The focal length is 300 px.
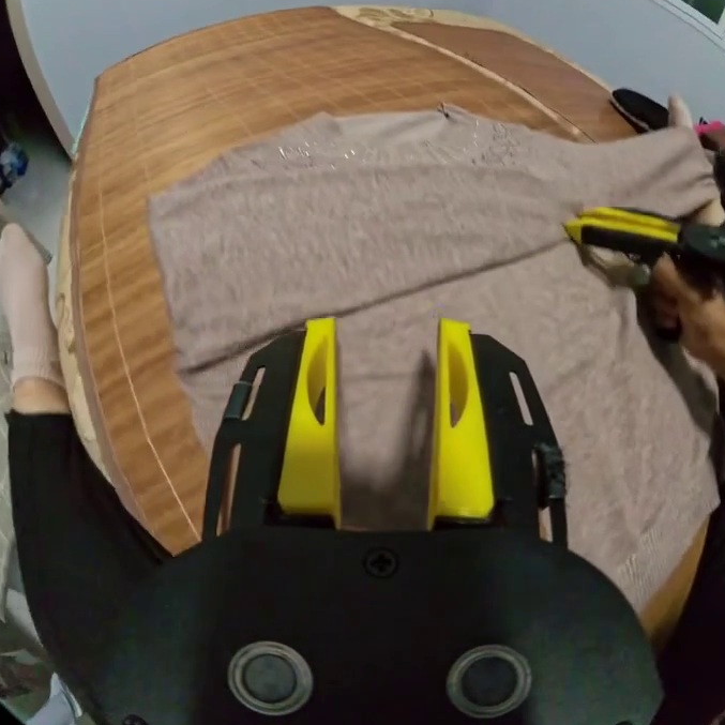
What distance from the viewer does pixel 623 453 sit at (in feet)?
0.73

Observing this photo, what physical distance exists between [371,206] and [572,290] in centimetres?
24.9

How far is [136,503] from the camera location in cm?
20.6

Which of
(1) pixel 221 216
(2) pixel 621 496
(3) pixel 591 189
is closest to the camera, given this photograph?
(2) pixel 621 496

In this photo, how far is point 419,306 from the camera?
26.9 cm

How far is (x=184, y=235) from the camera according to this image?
270 millimetres

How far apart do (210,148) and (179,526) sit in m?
0.46

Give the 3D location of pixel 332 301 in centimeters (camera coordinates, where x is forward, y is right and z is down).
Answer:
(26.0, -2.7, -5.3)

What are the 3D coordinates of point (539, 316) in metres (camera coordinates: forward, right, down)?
(0.273, 0.180, -0.044)

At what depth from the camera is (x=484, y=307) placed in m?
0.27

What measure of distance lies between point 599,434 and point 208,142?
0.61 meters

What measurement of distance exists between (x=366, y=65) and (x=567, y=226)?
55.3cm

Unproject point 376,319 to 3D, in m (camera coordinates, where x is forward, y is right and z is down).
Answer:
(0.262, 0.012, -0.037)

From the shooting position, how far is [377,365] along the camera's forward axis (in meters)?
0.25

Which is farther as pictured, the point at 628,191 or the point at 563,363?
the point at 628,191

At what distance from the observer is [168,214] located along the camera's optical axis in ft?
0.91

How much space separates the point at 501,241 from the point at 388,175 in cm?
15.8

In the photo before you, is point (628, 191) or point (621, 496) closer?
point (621, 496)

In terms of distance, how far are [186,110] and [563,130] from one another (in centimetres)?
75.6

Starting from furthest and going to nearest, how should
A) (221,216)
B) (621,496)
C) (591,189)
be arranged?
(591,189)
(221,216)
(621,496)

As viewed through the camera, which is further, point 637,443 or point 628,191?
point 628,191

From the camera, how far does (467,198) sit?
31.4 cm

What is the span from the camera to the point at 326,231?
0.939 feet
